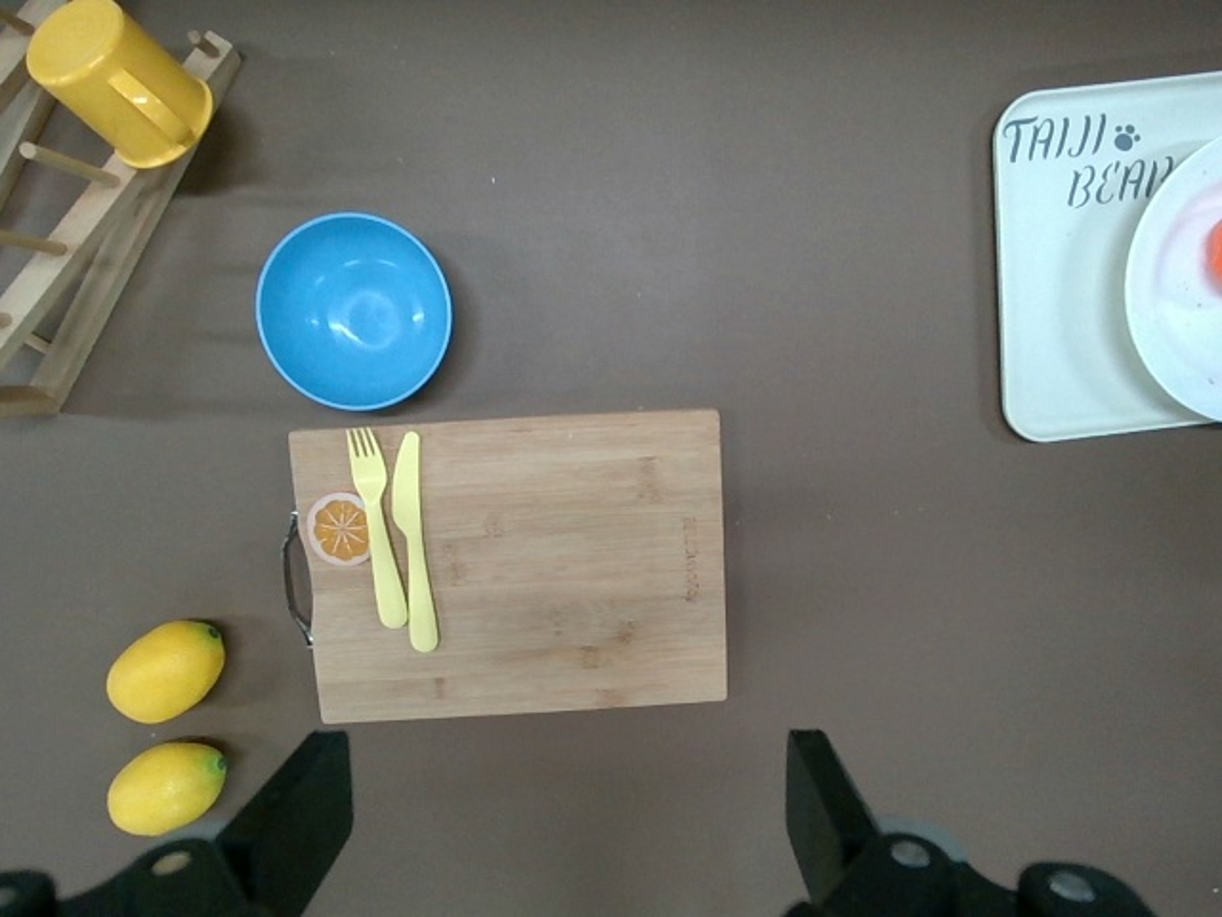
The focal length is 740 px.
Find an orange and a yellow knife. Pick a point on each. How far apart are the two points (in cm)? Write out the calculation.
Orange: at (337, 533), depth ≈ 56.8 cm
Yellow knife: at (405, 497), depth ≈ 56.6 cm
Difference in the image plane ≈ 6.1 cm
Depth difference = 56.8 − 56.6 = 0.2 cm
Straight-line distance = √(difference in the image plane² + depth difference²) = √(6.1² + 0.2²) = 6.1 cm
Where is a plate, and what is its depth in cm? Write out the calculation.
Pixel: (1173, 291)
Opposite edges: (1173, 174), (1173, 396)
Apparent size = 396 − 174 = 222 px
Real size ≈ 17.0 cm
Distance from the camera = focal length × real size / apparent size = 740 × 17.0 / 222 = 56.7 cm
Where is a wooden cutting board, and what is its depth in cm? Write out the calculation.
Pixel: (575, 526)
Opposite edges: (312, 577), (722, 554)
Apparent size = √((722 − 312)² + (577 − 554)²) = 411 px
Real size ≈ 32.0 cm
Distance from the camera = focal length × real size / apparent size = 740 × 32.0 / 411 = 57.6 cm
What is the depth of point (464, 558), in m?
0.577
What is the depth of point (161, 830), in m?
0.561
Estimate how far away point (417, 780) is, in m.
0.614
